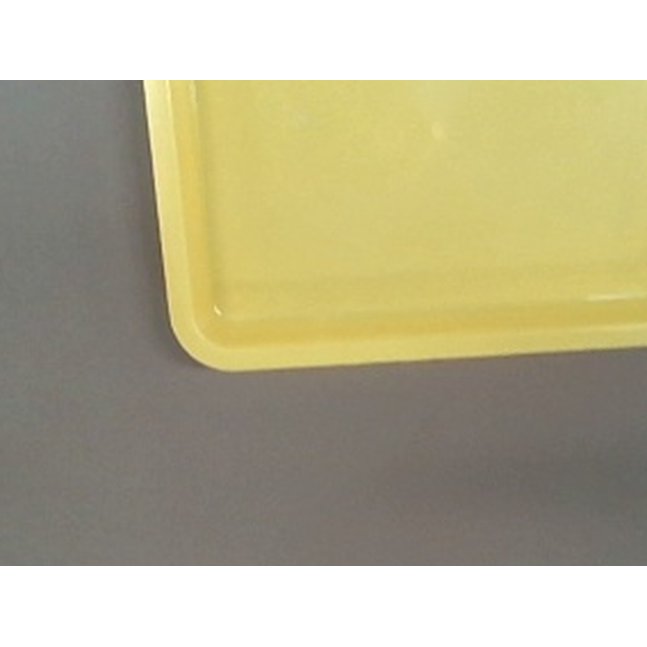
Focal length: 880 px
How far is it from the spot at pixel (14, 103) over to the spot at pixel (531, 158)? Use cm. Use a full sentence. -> A string stretched from the spot at pixel (14, 103) to the spot at pixel (531, 158) would measure 30.7 centimeters.
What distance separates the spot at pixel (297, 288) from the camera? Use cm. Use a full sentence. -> The distance between the lens and the spot at pixel (297, 288) is 55.2 centimeters.
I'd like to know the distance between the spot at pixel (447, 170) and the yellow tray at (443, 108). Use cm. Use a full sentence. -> The real-world distance between the spot at pixel (447, 170) and the yellow tray at (443, 108) is approximately 3.6 centimeters.
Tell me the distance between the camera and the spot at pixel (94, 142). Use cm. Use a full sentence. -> Looking through the camera, the spot at pixel (94, 142) is about 52.9 centimeters away.
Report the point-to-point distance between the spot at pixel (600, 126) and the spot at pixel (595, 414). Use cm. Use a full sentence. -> The distance separating the spot at pixel (600, 126) and the spot at pixel (595, 414) is roughly 18.0 centimeters.
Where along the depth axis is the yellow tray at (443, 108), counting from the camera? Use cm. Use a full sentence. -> The depth at the yellow tray at (443, 108) is 52.8 centimeters.
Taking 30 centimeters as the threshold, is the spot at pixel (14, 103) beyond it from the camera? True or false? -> True
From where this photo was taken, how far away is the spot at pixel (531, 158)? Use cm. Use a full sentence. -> The spot at pixel (531, 158) is at a depth of 53.6 centimeters.
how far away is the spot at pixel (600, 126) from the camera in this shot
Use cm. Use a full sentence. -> The spot at pixel (600, 126) is at a depth of 53.3 centimeters.
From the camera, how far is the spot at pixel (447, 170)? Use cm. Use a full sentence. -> The distance from the camera to the spot at pixel (447, 170) is 53.6 centimeters.
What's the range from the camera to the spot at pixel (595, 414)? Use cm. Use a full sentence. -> From the lens, the spot at pixel (595, 414) is about 57.1 centimeters away.
